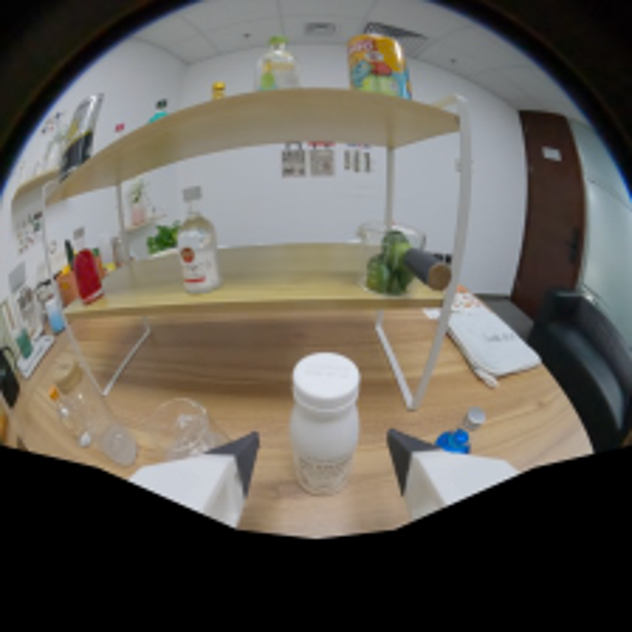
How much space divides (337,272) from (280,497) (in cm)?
24.0

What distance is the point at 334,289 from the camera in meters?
0.22

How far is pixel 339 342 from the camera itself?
1.371 feet

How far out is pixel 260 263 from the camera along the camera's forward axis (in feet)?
0.95

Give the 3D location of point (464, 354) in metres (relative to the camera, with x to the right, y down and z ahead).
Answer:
(0.258, 0.064, 0.373)

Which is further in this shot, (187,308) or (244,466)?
(187,308)

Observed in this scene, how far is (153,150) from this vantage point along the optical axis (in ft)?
0.57

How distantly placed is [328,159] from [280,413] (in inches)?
75.82

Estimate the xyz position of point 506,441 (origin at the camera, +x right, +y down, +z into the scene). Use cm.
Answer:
(24.9, 16.2, 21.4)

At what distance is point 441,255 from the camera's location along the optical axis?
64.1 centimetres

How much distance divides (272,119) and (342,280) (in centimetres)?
17.3

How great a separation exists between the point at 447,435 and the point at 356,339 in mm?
255

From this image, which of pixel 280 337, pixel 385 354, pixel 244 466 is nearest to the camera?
pixel 244 466

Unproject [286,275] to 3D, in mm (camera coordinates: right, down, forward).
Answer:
(-31, -44, 252)

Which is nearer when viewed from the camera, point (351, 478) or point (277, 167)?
point (351, 478)

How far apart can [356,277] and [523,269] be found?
301.7 centimetres

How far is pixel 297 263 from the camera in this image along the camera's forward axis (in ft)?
0.94

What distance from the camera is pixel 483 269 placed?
7.072ft

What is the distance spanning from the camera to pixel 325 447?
0.14 meters

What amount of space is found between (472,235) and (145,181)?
8.950 feet

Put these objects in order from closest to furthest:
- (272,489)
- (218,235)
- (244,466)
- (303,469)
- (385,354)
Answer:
(244,466), (303,469), (272,489), (385,354), (218,235)

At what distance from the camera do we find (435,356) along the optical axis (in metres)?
0.24
